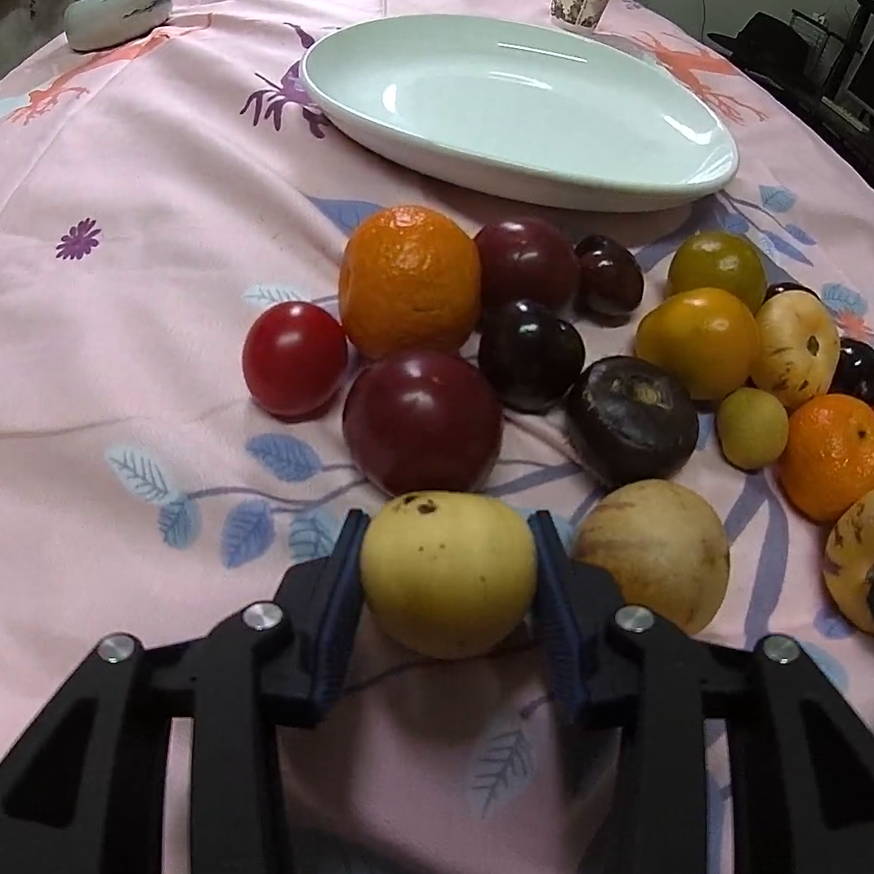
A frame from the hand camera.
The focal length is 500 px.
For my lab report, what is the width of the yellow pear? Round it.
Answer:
About 3 cm.
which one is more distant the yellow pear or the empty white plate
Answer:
The empty white plate.
